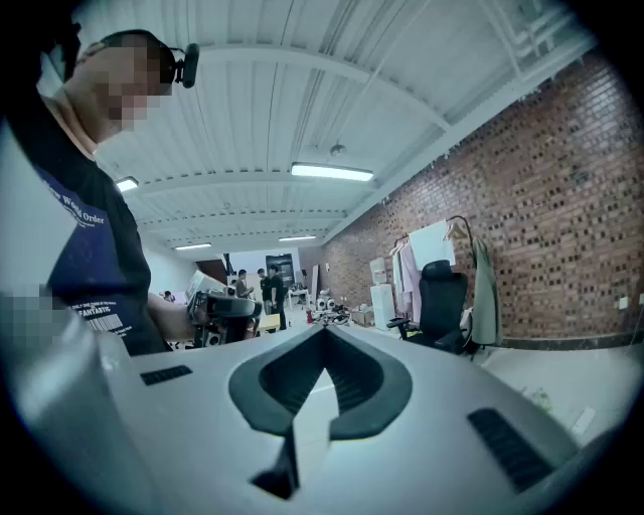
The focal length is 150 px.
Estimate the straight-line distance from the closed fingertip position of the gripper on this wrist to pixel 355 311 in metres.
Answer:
3.370

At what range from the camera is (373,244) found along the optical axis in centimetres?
315.8

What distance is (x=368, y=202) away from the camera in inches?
124.43

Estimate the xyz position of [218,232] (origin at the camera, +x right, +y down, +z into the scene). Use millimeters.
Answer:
(-3309, -588, 4220)

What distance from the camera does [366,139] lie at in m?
1.820

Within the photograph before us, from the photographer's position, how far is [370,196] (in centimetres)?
307.5

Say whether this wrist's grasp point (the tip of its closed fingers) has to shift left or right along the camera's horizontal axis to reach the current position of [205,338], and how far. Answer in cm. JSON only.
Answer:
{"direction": "left", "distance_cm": 22.1}

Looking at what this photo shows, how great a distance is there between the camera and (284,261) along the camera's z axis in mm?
6507

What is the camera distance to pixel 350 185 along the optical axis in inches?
104.86

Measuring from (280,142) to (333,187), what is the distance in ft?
5.003

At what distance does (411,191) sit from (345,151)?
1278 millimetres

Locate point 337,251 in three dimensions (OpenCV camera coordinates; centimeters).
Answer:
(43.8, 1.4, 485.7)

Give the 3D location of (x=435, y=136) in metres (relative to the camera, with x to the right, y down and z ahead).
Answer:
(1.590, -1.650, 1.567)

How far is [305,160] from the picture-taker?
213.3cm

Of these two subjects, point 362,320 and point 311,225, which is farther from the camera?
point 311,225

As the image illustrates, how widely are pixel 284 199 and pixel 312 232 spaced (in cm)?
241.9

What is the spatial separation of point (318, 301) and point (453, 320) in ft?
15.012

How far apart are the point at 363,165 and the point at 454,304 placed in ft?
7.960

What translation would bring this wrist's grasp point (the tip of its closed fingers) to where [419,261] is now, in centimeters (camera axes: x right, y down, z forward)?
(118.4, 6.5, 159.7)

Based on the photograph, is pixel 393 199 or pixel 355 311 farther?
pixel 355 311

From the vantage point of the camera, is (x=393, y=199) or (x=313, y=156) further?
(x=393, y=199)

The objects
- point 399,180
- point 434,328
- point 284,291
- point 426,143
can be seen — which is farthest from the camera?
point 284,291

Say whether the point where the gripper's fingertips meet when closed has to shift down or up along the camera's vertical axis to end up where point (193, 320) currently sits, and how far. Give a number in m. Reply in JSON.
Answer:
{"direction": "down", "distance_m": 0.081}

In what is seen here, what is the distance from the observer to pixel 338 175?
6.416ft

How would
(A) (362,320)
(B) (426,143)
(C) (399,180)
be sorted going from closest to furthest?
(B) (426,143), (C) (399,180), (A) (362,320)

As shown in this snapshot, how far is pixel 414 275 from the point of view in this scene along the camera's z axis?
1701mm

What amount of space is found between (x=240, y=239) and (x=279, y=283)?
104.87 inches
